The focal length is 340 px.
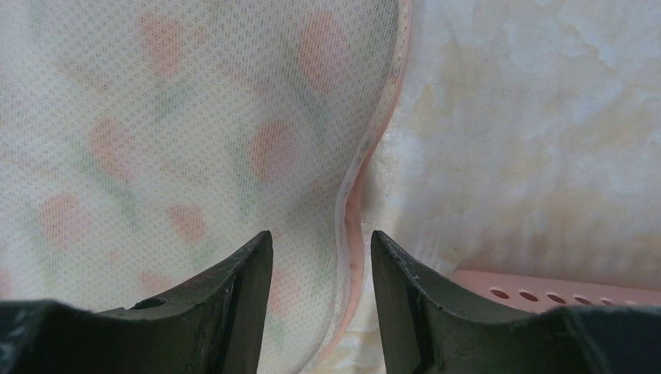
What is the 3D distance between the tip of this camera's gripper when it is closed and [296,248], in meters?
0.03

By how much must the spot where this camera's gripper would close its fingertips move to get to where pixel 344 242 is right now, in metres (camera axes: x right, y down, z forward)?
(0.011, 0.007, 0.022)

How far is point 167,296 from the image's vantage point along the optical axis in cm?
7.6

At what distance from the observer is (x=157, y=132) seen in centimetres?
14.6

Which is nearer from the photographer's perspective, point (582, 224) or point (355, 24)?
point (355, 24)

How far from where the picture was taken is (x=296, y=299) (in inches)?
7.16

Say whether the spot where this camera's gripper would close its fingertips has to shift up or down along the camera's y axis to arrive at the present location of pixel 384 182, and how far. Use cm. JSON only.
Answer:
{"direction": "up", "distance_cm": 2.4}

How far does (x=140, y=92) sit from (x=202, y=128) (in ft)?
0.09

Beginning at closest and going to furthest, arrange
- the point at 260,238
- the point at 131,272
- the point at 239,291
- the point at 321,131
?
the point at 239,291 < the point at 260,238 < the point at 321,131 < the point at 131,272

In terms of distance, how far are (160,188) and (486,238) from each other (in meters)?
0.16

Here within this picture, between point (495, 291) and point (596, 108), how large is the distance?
0.10 meters

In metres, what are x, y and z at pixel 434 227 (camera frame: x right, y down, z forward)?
(0.053, 0.019, 0.171)

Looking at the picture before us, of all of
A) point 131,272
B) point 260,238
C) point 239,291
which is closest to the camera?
point 239,291

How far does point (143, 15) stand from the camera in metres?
0.13

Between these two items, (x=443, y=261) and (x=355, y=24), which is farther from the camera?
(x=443, y=261)

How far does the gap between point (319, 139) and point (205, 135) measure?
0.165ft

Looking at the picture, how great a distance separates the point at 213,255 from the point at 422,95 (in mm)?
126

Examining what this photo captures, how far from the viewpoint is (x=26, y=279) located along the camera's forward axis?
0.17 m

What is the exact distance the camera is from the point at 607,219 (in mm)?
175

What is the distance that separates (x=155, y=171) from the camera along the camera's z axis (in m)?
0.15

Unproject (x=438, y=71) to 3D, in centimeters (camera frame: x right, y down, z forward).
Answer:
(4.6, -5.0, 14.3)

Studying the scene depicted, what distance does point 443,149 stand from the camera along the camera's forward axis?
156 mm

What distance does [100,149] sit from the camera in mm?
147

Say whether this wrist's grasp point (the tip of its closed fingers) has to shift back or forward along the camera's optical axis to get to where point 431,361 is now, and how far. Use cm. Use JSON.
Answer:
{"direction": "back", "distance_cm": 8.5}

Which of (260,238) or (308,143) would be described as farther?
(308,143)

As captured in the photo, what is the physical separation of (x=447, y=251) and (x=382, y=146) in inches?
2.68

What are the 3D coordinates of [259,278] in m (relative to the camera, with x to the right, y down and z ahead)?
(-0.024, 0.030, 0.113)
